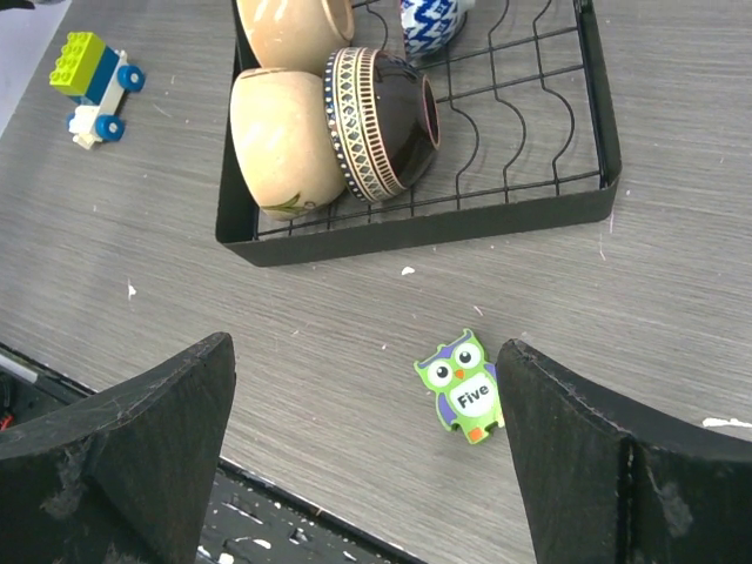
If you compare the blue-patterned white bowl at pixel x=423, y=28 and the dark brown patterned bowl at pixel x=382, y=116, the one nearest the gripper jaws is the dark brown patterned bowl.
With the gripper as reference, the tan bowl at pixel x=286, y=153 sits to the left.
The approach-axis offset between the TCP and the tan bowl at pixel x=286, y=153 is 20.8 cm.
